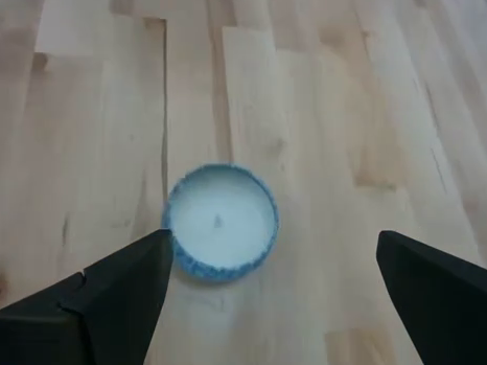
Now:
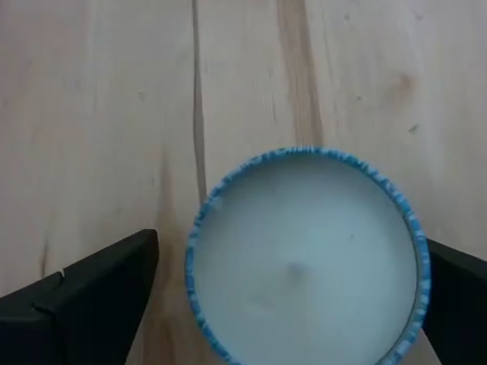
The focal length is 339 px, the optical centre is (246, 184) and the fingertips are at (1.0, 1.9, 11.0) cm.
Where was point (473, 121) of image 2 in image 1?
[317, 167]
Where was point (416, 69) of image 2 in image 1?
[285, 137]
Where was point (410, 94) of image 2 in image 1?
[282, 149]
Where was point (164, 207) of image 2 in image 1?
[141, 202]
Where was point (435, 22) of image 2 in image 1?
[296, 116]
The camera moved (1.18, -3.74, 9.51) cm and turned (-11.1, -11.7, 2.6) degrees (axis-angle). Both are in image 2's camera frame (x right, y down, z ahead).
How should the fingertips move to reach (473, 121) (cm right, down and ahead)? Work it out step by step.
Same point in image 1: (317, 167)
Lens distortion: small
Without the rotation = (317, 167) rotated by (11.1, 11.7, -2.6) degrees = (395, 91)
Shift in x = 395 - 473 = -78 px
Pixels from centre = 395 - 246 = 149 px
Depth = (focal length × move right - pixels from centre × move ahead) / shift = (339 × 1.18 - 149 × 9.51) / (-78) = (400.02 - 1416.99) / (-78) = -1016.97 / (-78) = 13.0 cm
Right of the camera = (x - centre x) × depth / focal length = (473 - 246) × 13.0 / 339 = 8.7 cm
Down from the camera = (y - centre y) × depth / focal length = (121 - 184) × 13.0 / 339 = -2.4 cm
Offset = (right, down, depth) - fingertips = (8.7, -2.4, 13.0) - (1.0, 1.9, 11.0) = (7.7, -4.3, 2.0) cm
Between the fingers? no
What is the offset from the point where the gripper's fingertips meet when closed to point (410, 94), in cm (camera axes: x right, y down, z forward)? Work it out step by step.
Same point in image 1: (282, 149)
Lens distortion: small
Without the rotation = (282, 149) rotated by (11.1, 11.7, -2.6) degrees = (355, 74)
Shift in x = 355 - 410 = -55 px
Pixels from centre = 355 - 246 = 109 px
Depth = (focal length × move right - pixels from centre × move ahead) / shift = (339 × 1.18 - 109 × 9.51) / (-55) = (400.02 - 1036.59) / (-55) = -636.57 / (-55) = 11.6 cm
Right of the camera = (x - centre x) × depth / focal length = (410 - 246) × 11.6 / 339 = 5.6 cm
Down from the camera = (y - centre y) × depth / focal length = (94 - 184) × 11.6 / 339 = -3.1 cm
Offset = (right, down, depth) - fingertips = (5.6, -3.1, 11.6) - (1.0, 1.9, 11.0) = (4.6, -5.0, 0.6) cm
Between the fingers? no
